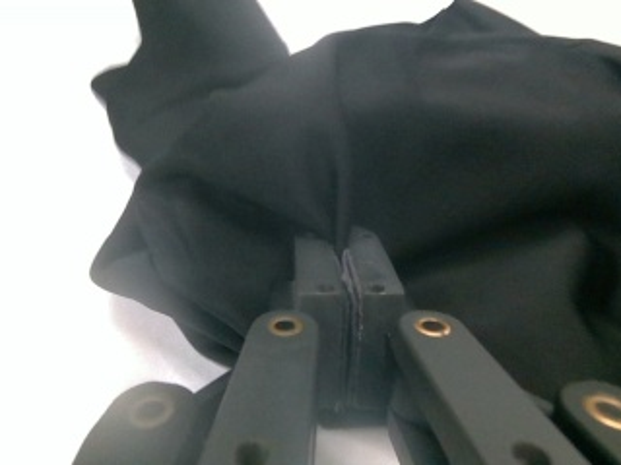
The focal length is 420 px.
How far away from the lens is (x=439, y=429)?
0.057 meters

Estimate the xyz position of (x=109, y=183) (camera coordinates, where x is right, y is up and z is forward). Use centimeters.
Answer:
(-7.6, 1.9, 15.7)

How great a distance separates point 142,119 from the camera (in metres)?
0.164

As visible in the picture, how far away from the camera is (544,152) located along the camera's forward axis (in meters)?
0.137

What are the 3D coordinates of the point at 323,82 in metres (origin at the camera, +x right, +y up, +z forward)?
(0.004, 0.053, 0.148)

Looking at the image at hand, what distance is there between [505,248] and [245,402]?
108 millimetres

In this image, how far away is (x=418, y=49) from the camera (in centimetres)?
16.3

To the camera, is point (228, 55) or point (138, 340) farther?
point (228, 55)

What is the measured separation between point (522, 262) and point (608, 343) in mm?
31

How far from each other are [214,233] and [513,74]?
123 mm

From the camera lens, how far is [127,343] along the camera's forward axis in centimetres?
12.2

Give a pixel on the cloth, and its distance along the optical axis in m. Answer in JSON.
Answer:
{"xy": [484, 146], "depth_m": 0.135}

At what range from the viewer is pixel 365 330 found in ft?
0.272

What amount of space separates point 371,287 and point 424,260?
52 mm

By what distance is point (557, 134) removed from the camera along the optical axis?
0.139 m

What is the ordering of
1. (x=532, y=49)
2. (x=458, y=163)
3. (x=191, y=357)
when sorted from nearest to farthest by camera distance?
1. (x=191, y=357)
2. (x=458, y=163)
3. (x=532, y=49)

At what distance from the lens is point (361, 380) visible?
8.6cm
